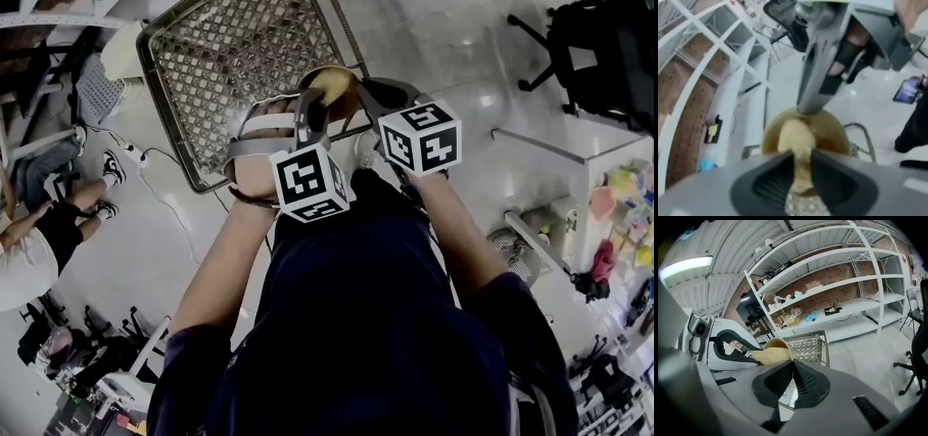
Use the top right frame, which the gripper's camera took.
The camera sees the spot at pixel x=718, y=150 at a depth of 77 centimeters.
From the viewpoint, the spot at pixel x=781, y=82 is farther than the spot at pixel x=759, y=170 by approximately 152 centimeters.
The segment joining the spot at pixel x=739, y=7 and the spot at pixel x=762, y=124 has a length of 221 centimeters.
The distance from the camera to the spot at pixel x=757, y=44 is 185 centimeters.
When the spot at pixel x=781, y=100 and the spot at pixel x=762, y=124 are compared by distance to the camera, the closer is the spot at pixel x=762, y=124.
